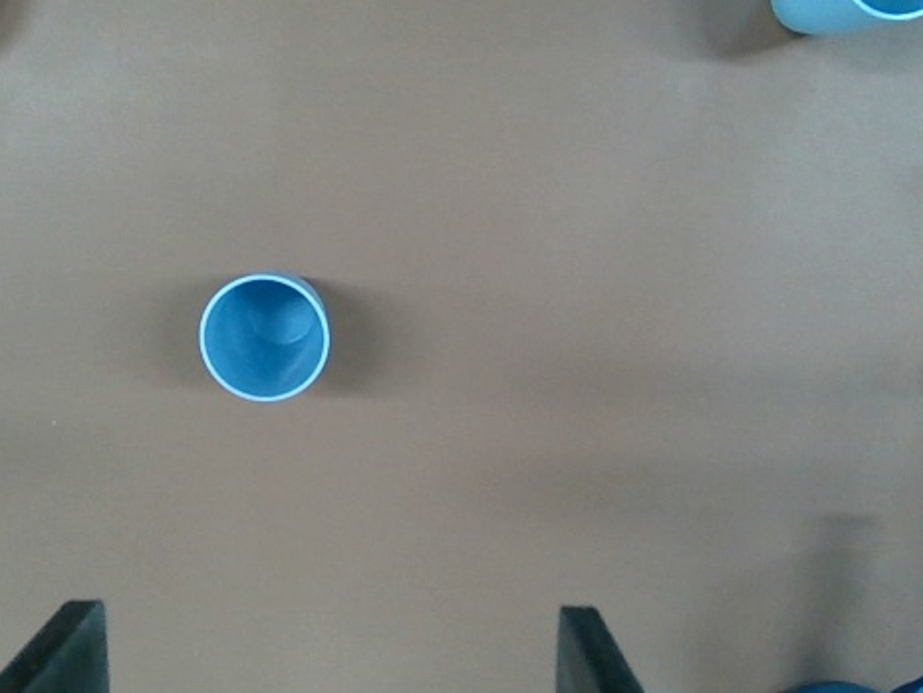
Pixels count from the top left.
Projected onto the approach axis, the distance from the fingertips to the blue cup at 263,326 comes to 41.6 cm.
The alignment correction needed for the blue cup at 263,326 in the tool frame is 8.0 cm left and 2.5 cm up.
